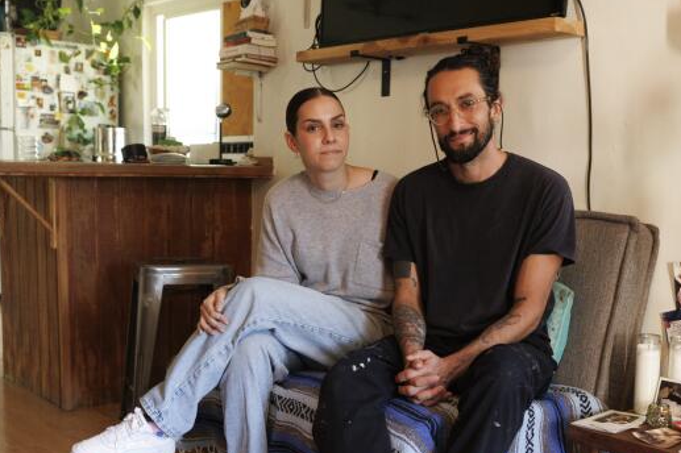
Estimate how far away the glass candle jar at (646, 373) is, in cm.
240.2
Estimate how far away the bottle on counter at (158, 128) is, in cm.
421.1
